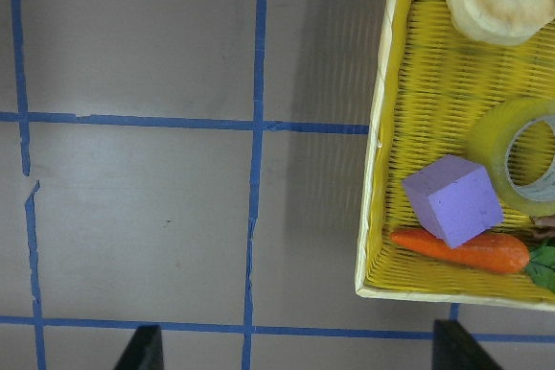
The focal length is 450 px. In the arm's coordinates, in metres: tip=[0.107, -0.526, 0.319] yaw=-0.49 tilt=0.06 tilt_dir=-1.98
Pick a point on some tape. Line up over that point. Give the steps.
Tape: pixel (497, 130)
Going straight down, the gripper lands at: (273, 177)
Error right in the picture ≈ 0.214 m
Error up in the picture ≈ 0.049 m
Picture right, in the arm's axes = (cos(yaw), sin(yaw)) = (cos(-0.49), sin(-0.49)) = (0.882, -0.471)
Picture up, in the arm's axes = (-sin(yaw), cos(yaw)) = (0.471, 0.882)
Move = error right · picture right + error up · picture up = 0.214 · (0.882, -0.471) + 0.049 · (0.471, 0.882) = (0.212, -0.058) m
Target = tip + move = (0.107, -0.526) + (0.212, -0.058) = (0.319, -0.584) m
Distance to move = √(0.212² + (-0.058)²) = 0.220 m
Lined up before the move (within 0.02 m)? 0.220 ≥ 0.02, so no
